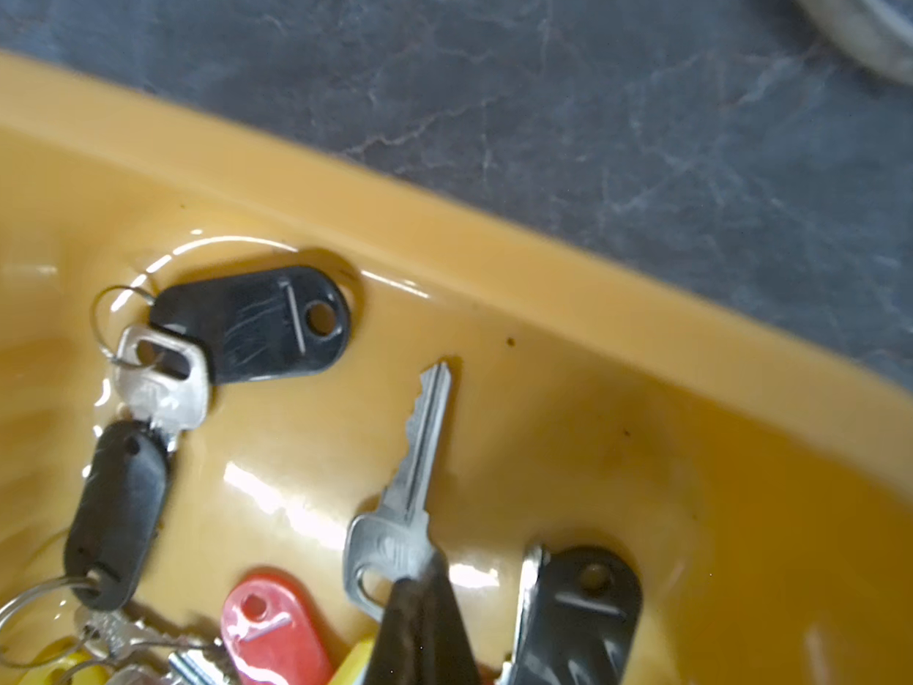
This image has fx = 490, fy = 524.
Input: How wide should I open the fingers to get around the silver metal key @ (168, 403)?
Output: 0.026 m
